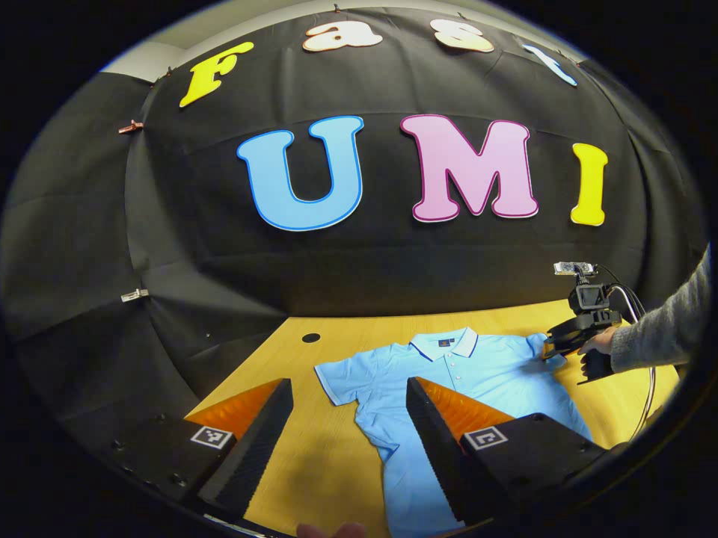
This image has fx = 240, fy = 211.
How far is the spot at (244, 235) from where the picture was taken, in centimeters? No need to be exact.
The spot at (244, 235) sits about 61 centimeters away.
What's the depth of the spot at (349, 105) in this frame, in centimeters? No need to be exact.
The camera is 46 centimeters from the spot at (349, 105).
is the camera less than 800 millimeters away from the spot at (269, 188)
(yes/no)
Yes
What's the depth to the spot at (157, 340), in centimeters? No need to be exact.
52 centimeters or so.
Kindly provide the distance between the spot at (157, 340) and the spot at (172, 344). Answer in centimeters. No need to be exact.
I get 6 centimeters.
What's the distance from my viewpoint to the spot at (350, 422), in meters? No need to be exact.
0.31 meters or so.
